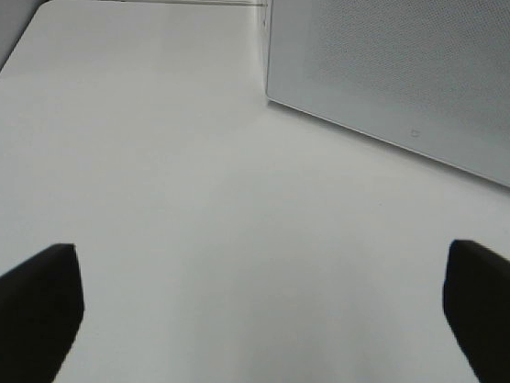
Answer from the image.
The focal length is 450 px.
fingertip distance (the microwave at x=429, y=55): 12.1 inches
